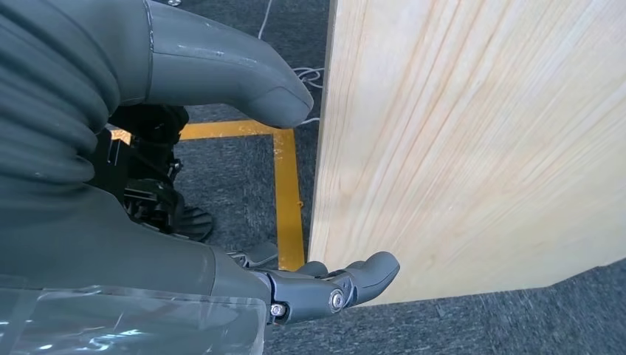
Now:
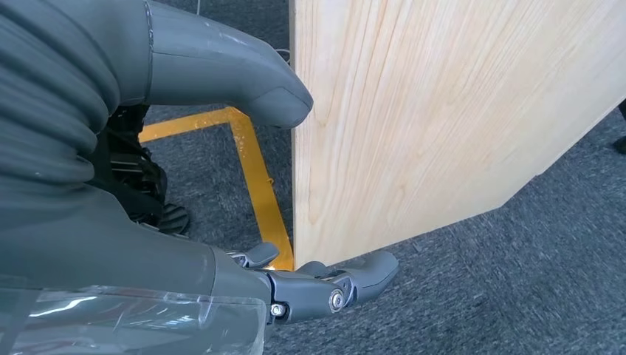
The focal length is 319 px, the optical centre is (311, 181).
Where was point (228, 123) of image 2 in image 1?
[271, 136]
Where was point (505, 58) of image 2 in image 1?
[586, 158]
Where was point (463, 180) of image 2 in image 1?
[507, 260]
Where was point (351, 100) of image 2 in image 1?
[386, 178]
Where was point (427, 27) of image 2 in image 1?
[491, 121]
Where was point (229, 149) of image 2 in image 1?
[267, 162]
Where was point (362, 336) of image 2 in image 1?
out of view
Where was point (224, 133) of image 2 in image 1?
[265, 145]
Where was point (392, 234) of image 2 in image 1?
[414, 293]
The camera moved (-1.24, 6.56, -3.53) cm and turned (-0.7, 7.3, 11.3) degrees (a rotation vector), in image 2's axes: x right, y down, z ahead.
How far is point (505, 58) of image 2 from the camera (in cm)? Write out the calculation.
Same point in image 1: (586, 158)
Lens distortion: small
With the camera's turn undone = (586, 158) rotated by (0.7, -7.3, -11.3) degrees = (514, 111)
Parallax in y = 111 - 58 = 53 px
Pixels from centre = 111 - 181 = -70 px
Depth = (focal length * move down - pixels from centre * move ahead) / parallax = (319 * 6.56 - (-70) * (-3.53)) / 53 = (2092.64 - 247.1) / 53 = 1845.54 / 53 = 34.8 cm
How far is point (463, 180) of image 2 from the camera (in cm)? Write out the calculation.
Same point in image 1: (507, 260)
Lens distortion: small
With the camera's turn undone = (507, 260) rotated by (0.7, -7.3, -11.3) degrees = (465, 217)
Parallax in y = 217 - 180 = 37 px
Pixels from centre = 217 - 181 = 36 px
Depth = (focal length * move down - pixels from centre * move ahead) / parallax = (319 * 6.56 - 36 * (-3.53)) / 37 = (2092.64 - (-127.08)) / 37 = 2219.72 / 37 = 60.0 cm
